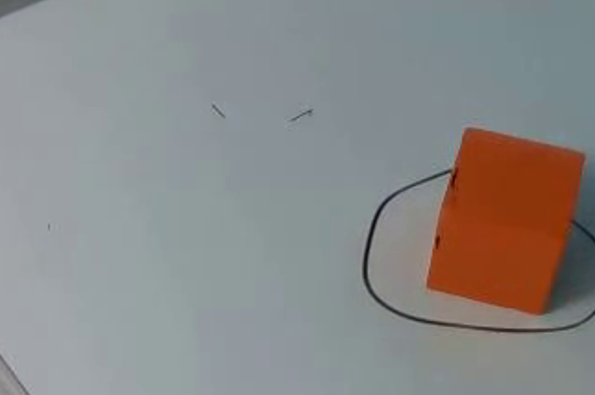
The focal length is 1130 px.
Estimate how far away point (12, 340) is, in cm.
46.1
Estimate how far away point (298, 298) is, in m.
0.48
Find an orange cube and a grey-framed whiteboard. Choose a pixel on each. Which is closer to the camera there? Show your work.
Orange cube: at (510, 200), depth ≈ 43.8 cm
Grey-framed whiteboard: at (124, 170), depth ≈ 51.4 cm
Compare the depths: 43.8 < 51.4
Closer to the camera: orange cube
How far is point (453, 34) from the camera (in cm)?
57.8
